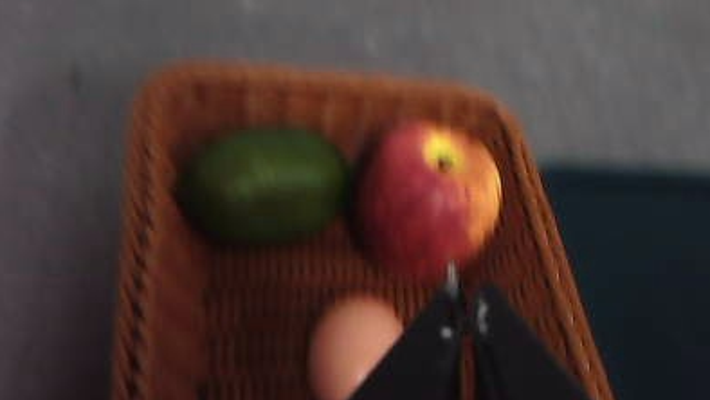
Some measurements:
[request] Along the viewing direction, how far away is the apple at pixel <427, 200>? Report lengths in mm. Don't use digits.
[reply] three hundred seventy-seven millimetres
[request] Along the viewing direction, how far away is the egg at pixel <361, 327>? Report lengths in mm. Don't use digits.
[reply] three hundred fifty-five millimetres
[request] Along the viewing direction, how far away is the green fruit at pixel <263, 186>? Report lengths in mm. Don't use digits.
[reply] three hundred seventy-one millimetres
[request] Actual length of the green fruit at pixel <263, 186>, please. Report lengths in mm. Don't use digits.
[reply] seventy-eight millimetres
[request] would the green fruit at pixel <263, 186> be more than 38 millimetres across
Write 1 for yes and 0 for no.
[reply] 1
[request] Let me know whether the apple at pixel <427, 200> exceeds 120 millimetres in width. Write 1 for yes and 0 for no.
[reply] 0
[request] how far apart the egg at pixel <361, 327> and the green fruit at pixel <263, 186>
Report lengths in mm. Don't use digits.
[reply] seventy-seven millimetres
